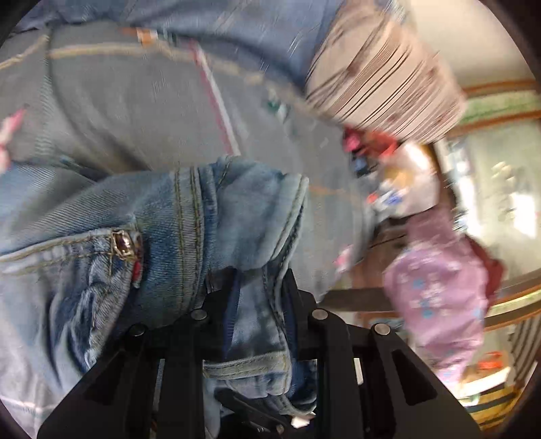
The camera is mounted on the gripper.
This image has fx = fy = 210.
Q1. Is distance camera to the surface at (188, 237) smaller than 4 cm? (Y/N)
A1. N

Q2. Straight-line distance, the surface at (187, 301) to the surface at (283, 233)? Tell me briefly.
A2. ~6.5 cm

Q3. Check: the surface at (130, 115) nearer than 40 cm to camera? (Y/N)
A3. Y

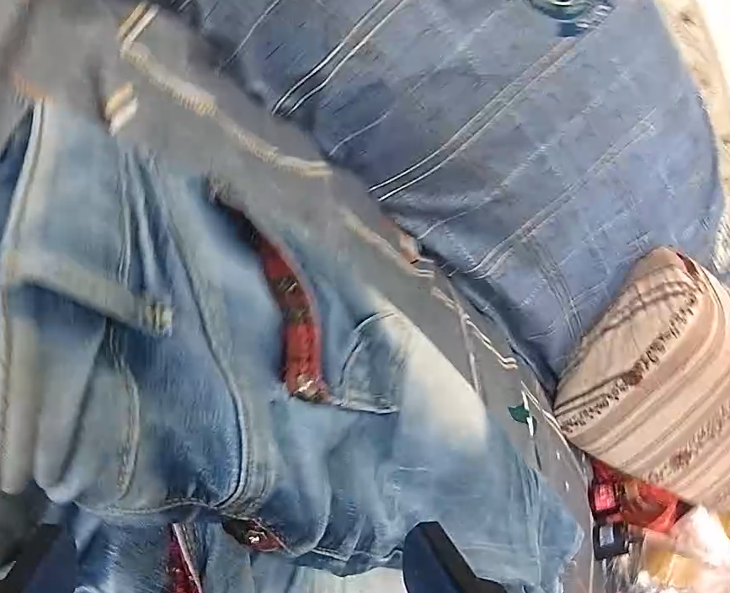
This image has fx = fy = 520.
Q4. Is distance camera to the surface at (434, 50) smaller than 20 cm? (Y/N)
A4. N

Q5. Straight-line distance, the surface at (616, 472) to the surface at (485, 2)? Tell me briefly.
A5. ~72.7 cm

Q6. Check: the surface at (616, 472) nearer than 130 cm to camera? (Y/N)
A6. Y

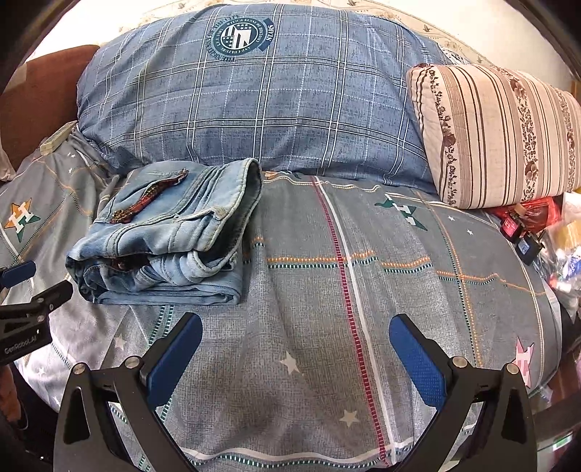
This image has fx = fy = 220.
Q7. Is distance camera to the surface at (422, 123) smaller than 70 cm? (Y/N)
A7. Y

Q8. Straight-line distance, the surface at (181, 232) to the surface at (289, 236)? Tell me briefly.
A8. ~15.1 cm

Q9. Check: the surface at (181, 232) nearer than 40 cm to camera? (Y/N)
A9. Y

